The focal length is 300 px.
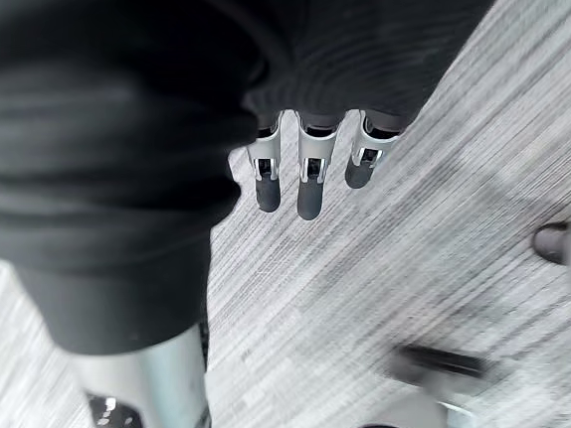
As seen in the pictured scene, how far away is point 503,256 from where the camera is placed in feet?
1.53

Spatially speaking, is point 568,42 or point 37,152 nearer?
point 37,152

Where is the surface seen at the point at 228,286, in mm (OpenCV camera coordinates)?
(-136, 173, 708)

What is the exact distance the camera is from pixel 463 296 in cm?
48.9

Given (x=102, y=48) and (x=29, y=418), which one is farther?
(x=29, y=418)

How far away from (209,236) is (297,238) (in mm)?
563

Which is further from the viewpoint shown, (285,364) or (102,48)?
(285,364)

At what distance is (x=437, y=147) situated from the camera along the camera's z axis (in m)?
0.51

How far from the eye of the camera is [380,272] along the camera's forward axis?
0.54 metres

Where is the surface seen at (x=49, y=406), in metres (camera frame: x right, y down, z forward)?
(-0.891, 0.728, 1.099)

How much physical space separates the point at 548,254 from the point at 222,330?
0.65 m

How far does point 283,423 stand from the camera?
24.98 inches

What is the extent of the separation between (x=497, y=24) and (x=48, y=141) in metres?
0.62

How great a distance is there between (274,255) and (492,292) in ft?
1.31

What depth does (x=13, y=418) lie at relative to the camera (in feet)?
4.17

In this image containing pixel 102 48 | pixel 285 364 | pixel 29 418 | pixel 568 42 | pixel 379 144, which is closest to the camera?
pixel 102 48

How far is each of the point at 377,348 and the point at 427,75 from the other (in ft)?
1.83

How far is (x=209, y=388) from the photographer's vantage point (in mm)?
739

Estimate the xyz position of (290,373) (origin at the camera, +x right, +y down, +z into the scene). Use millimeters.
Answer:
(12, 340, 626)

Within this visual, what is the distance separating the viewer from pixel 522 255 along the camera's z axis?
1.497ft

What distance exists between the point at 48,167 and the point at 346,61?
0.06 m

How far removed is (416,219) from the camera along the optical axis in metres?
0.52

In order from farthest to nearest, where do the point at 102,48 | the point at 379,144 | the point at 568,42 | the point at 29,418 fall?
1. the point at 29,418
2. the point at 568,42
3. the point at 379,144
4. the point at 102,48
